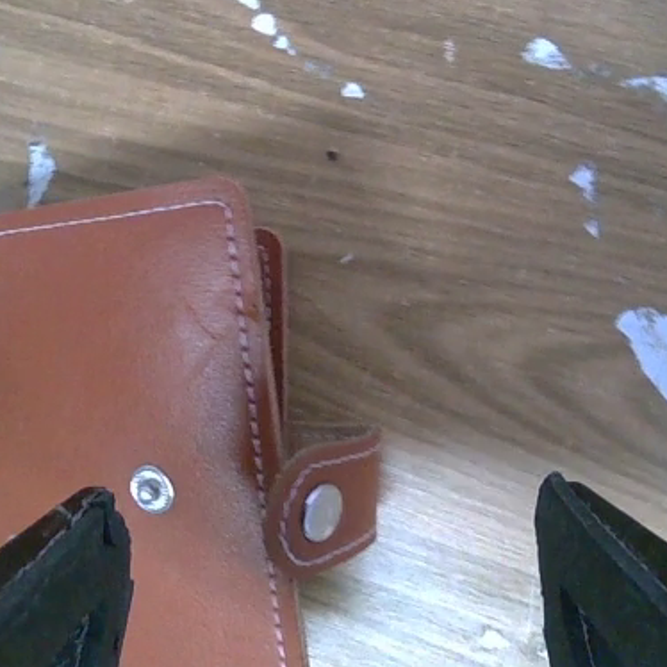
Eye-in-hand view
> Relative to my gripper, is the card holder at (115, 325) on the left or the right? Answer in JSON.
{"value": "left"}
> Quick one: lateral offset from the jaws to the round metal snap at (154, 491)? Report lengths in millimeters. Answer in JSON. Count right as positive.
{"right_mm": -31}
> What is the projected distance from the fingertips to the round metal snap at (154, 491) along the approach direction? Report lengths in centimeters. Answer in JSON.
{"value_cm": 2.3}
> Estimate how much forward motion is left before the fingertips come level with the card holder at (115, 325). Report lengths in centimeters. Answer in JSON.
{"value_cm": 3.7}
